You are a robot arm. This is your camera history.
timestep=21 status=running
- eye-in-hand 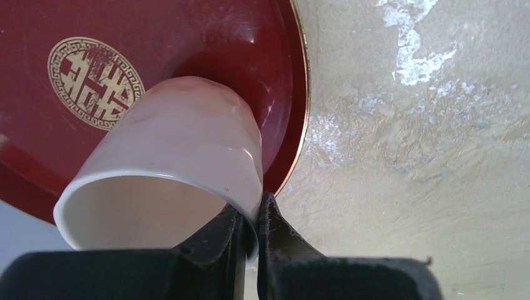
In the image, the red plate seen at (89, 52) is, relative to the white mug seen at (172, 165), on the left.
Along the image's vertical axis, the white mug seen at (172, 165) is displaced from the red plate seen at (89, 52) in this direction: down.
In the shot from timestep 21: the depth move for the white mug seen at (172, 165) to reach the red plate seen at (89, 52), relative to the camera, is farther
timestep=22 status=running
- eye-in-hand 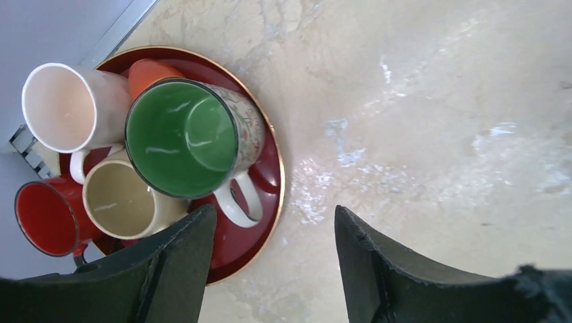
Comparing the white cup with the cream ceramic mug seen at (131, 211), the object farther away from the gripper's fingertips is the white cup.
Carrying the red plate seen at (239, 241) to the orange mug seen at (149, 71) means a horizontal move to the left in the frame.
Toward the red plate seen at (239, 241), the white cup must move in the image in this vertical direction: down.
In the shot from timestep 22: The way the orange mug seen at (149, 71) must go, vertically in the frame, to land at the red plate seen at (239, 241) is down.
